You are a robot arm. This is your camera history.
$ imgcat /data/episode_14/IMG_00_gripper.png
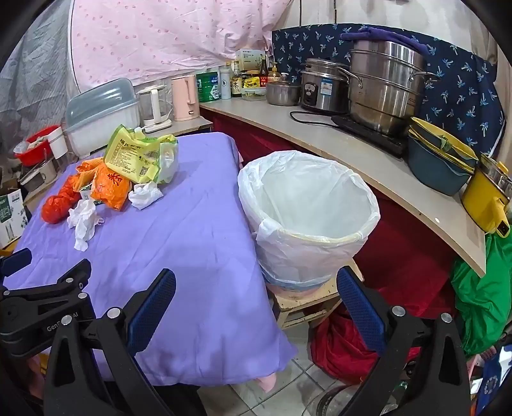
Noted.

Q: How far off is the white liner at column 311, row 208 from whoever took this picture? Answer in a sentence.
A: Along the camera's viewing axis, the white liner at column 311, row 208 is 50.3 centimetres out.
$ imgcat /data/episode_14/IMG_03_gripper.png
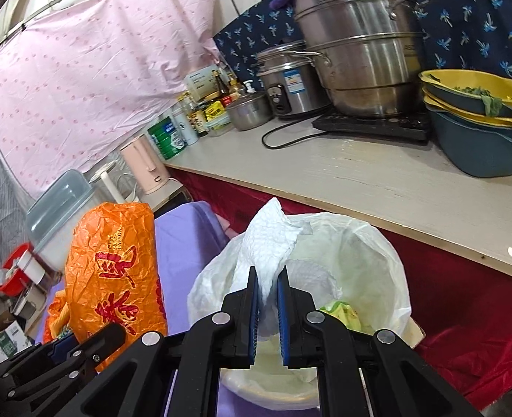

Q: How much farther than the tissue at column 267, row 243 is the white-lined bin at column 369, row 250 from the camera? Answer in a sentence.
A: The white-lined bin at column 369, row 250 sits deeper in the scene than the tissue at column 267, row 243, by 14.3 centimetres.
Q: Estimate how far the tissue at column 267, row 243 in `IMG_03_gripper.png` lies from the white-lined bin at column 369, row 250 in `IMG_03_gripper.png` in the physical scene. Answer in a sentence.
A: The straight-line distance between the white-lined bin at column 369, row 250 in `IMG_03_gripper.png` and the tissue at column 267, row 243 in `IMG_03_gripper.png` is 20.5 centimetres.
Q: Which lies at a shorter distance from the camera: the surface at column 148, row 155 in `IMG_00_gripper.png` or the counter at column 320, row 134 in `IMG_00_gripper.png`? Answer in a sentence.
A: The surface at column 148, row 155 in `IMG_00_gripper.png` and the counter at column 320, row 134 in `IMG_00_gripper.png` differ in depth, and the closer of them is the surface at column 148, row 155 in `IMG_00_gripper.png`.
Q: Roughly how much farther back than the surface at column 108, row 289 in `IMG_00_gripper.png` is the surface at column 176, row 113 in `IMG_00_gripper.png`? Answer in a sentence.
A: Measured from the camera, the surface at column 176, row 113 in `IMG_00_gripper.png` sits behind the surface at column 108, row 289 in `IMG_00_gripper.png` by 67.3 centimetres.
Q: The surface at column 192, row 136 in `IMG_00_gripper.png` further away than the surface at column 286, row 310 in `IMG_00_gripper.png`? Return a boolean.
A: True
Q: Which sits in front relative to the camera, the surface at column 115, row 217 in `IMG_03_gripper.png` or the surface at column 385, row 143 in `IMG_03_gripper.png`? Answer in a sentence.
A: Between the surface at column 115, row 217 in `IMG_03_gripper.png` and the surface at column 385, row 143 in `IMG_03_gripper.png`, the one that comes first in depth is the surface at column 115, row 217 in `IMG_03_gripper.png`.
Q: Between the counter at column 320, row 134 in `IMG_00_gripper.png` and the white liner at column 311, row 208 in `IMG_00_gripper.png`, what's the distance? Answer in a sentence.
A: The counter at column 320, row 134 in `IMG_00_gripper.png` and the white liner at column 311, row 208 in `IMG_00_gripper.png` sit about 24.3 centimetres from each other.
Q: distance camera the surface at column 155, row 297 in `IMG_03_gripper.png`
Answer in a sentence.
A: The surface at column 155, row 297 in `IMG_03_gripper.png` is at a depth of 15.0 centimetres.
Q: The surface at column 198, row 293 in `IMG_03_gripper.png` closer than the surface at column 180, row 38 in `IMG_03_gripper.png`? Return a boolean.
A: True
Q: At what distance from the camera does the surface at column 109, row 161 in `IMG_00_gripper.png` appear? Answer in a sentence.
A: From the look of it, the surface at column 109, row 161 in `IMG_00_gripper.png` is 31.2 centimetres from the camera.
